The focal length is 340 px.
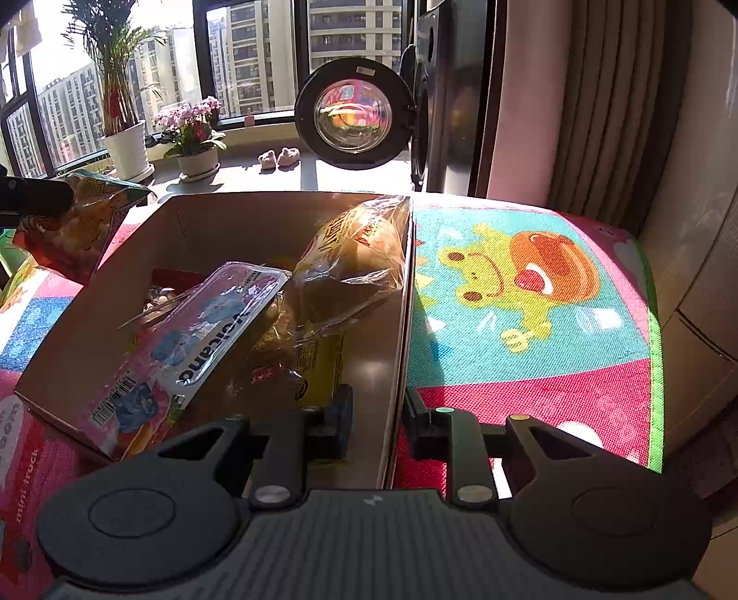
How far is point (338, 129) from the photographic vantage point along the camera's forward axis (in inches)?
53.03

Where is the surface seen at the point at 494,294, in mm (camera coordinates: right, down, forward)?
(89, -13, 248)

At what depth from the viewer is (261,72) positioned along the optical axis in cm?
180.3

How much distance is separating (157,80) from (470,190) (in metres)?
2.521

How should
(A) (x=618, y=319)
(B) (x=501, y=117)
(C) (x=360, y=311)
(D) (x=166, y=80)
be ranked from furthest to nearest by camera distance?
1. (D) (x=166, y=80)
2. (B) (x=501, y=117)
3. (A) (x=618, y=319)
4. (C) (x=360, y=311)

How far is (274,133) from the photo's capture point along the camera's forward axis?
6.430 feet

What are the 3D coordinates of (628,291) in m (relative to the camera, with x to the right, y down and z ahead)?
(0.220, -0.018, 0.241)

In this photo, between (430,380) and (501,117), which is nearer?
(430,380)

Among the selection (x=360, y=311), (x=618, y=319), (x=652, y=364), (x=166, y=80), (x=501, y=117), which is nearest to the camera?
(x=360, y=311)

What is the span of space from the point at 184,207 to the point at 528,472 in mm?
251

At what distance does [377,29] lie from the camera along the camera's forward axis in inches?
64.12

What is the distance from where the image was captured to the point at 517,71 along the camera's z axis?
0.346m

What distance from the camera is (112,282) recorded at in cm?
17.0

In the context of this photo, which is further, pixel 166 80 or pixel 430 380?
pixel 166 80

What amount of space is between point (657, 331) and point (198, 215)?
364 millimetres

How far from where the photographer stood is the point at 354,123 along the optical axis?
1328mm

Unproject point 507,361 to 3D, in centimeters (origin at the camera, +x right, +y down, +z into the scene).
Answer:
(8.3, 3.1, 20.6)

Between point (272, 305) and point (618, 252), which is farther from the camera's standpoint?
point (618, 252)

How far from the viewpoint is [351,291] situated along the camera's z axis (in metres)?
0.141

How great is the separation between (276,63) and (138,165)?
114.9cm

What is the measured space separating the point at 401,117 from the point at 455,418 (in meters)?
1.388

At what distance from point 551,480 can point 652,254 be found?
0.580 m

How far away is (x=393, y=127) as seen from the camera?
1248mm
